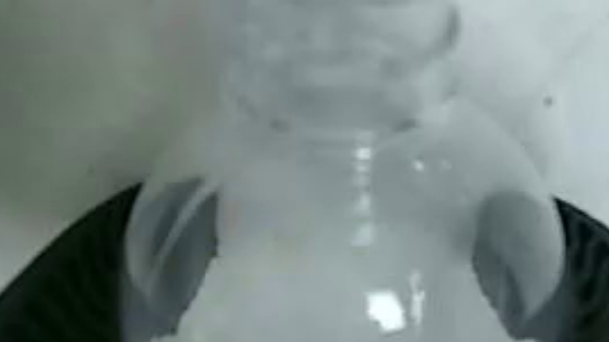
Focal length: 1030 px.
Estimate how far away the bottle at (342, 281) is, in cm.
11.8
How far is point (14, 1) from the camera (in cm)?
12.7
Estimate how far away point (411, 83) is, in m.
0.118
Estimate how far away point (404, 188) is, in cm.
12.0
